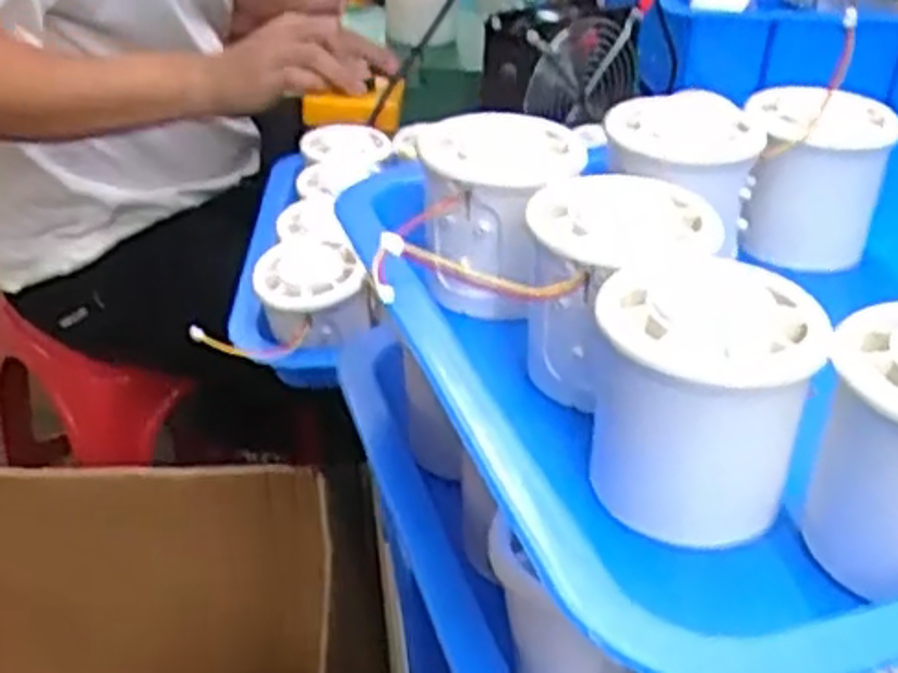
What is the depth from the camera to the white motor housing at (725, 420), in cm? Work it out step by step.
Edge pixels: (710, 255), (710, 549)
True size across the line of sight ≈ 7.7 cm
Size in the image = 549 − 255 = 294 px
Focal length ≈ 1050 px
Depth = focal length × true size ÷ size in the image = 1050 × 7.7 ÷ 294 = 27.5 cm
